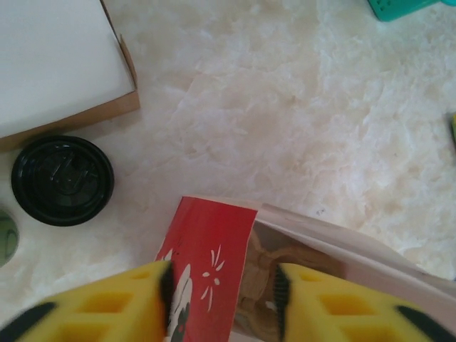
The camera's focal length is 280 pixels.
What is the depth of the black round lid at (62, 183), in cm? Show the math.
True size ≈ 8.9 cm
Edge pixels: (62, 135), (62, 226)
Apparent size = 226 − 135 = 91 px
Depth = focal length × true size ÷ apparent size = 280 × 8.9 ÷ 91 = 27.4 cm
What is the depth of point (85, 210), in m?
0.283
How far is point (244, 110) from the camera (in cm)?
35.8
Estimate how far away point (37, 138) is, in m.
0.275
